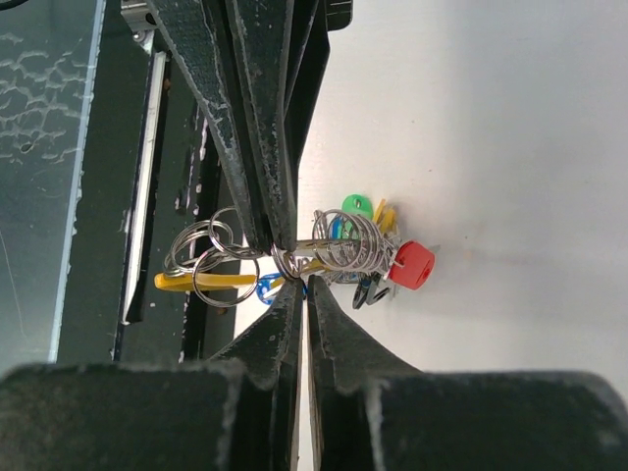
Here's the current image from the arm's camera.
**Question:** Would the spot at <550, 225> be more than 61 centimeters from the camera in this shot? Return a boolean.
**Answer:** false

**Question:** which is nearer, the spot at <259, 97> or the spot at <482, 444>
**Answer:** the spot at <482, 444>

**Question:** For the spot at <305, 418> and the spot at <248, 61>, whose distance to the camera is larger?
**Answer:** the spot at <248, 61>

